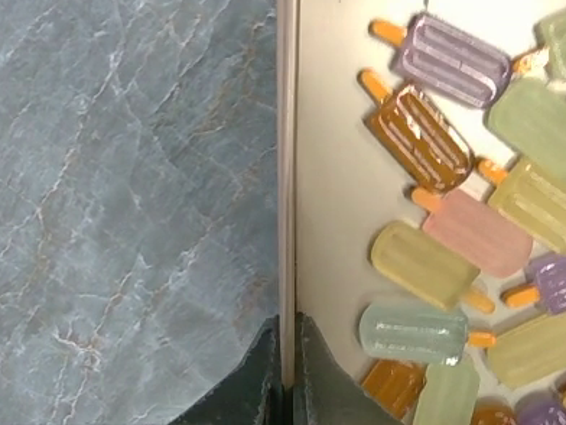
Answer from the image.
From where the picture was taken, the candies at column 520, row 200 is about 15.2 cm away.
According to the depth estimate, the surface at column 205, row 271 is 20.2 cm from the camera.
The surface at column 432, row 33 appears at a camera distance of 14.8 cm.
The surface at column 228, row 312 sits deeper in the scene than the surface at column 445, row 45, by 5.3 cm.
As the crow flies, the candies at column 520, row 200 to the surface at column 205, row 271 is 10.7 cm.
